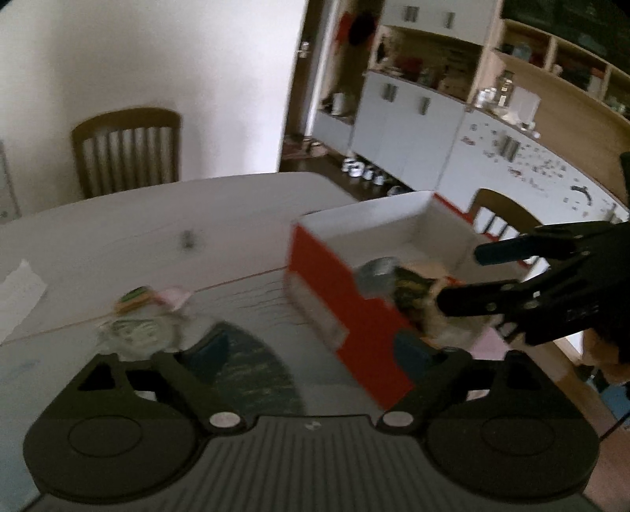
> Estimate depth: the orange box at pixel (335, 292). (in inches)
Around 11.1 inches.
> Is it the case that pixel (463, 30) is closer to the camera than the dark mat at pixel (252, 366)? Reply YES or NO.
NO.
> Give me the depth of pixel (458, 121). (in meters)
The camera is 1.654 meters from pixel (458, 121).
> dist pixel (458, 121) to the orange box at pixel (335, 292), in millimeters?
That's roughly 1945 millimeters.
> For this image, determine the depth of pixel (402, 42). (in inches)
Roughly 79.6 inches.
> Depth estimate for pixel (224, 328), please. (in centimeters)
It's roughly 31.5 centimeters from the lens.
